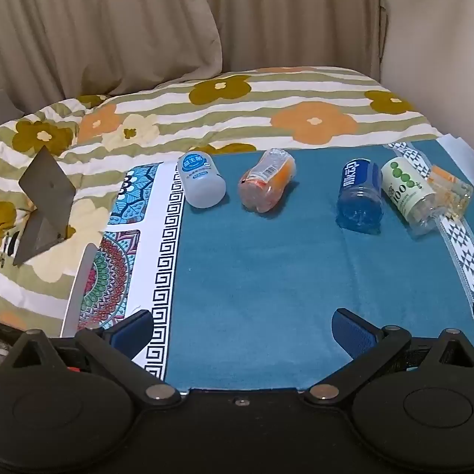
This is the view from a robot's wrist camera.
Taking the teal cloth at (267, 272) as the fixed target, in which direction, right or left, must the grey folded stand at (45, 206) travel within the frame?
right

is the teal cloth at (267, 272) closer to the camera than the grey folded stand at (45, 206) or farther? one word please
closer

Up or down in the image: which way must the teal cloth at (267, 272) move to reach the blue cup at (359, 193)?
up

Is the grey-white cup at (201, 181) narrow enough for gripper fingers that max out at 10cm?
yep

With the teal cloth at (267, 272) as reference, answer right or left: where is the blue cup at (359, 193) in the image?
right

